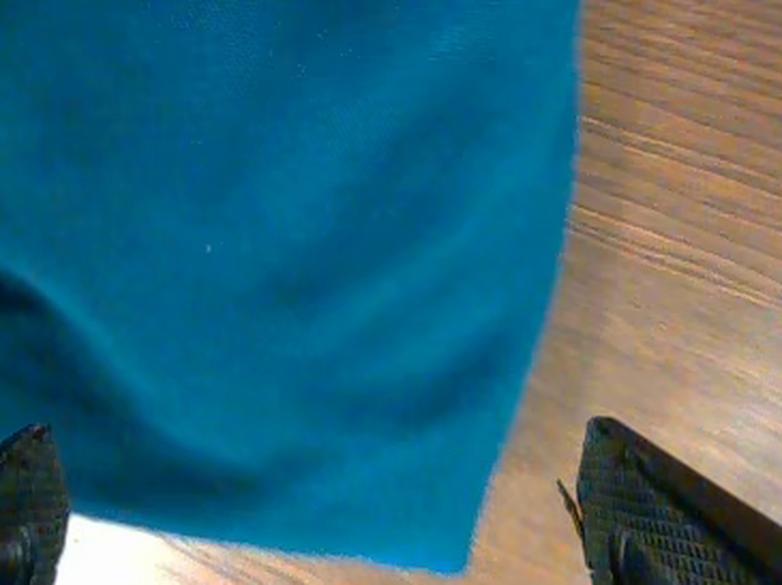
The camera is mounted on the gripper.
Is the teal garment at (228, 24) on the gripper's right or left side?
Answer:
left
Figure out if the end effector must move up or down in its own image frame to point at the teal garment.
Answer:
up
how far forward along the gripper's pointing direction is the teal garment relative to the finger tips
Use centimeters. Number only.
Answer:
8.3
